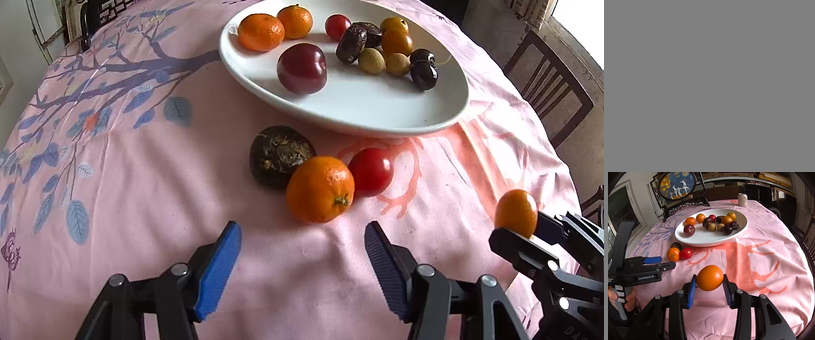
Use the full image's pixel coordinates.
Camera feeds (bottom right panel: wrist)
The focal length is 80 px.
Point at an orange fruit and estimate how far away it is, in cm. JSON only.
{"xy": [710, 277], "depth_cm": 10.1}
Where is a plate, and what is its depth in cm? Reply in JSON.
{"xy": [705, 236], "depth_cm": 24.1}
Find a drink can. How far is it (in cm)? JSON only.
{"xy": [742, 200], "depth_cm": 38.1}
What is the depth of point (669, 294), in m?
0.144
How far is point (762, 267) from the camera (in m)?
0.143
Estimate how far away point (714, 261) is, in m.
0.183
